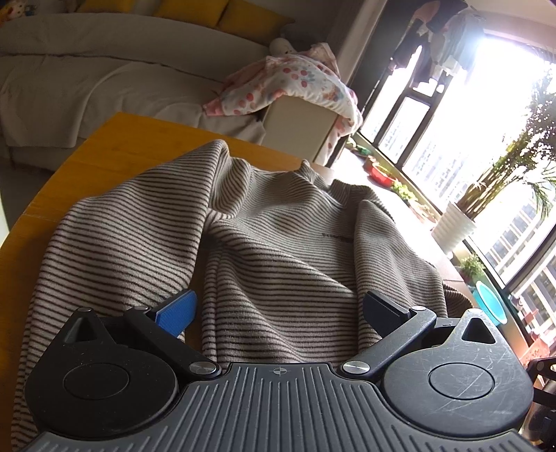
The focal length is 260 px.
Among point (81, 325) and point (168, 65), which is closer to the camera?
point (81, 325)

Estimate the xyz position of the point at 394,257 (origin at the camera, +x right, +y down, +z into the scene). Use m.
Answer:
(0.116, 0.028, 0.241)

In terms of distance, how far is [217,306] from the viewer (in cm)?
14.4

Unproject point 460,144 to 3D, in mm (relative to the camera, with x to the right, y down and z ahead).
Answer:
(1859, -877, 2071)

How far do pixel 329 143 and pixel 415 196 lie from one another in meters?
1.942

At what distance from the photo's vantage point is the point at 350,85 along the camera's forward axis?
3.658 feet

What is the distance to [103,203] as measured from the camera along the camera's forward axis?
5.45 inches

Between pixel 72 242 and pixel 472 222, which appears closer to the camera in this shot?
pixel 72 242

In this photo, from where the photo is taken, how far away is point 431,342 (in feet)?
0.259

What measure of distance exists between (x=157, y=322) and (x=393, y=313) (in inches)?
3.85

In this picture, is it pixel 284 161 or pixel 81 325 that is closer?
pixel 81 325

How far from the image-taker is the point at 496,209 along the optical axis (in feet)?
5.228

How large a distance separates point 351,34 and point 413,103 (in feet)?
7.967

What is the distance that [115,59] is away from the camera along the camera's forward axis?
2.841 ft

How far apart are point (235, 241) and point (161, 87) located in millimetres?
860

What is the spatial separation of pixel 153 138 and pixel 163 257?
0.230 metres

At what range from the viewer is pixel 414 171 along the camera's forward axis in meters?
2.700

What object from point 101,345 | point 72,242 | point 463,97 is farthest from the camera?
point 463,97

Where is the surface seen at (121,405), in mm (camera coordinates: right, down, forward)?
(-36, 41, 42)

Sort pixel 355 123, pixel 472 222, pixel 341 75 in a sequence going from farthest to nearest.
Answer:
pixel 472 222, pixel 341 75, pixel 355 123

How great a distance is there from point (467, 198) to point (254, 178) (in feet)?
6.493

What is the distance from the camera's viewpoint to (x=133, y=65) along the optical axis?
0.790 m

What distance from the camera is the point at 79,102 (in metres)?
0.590
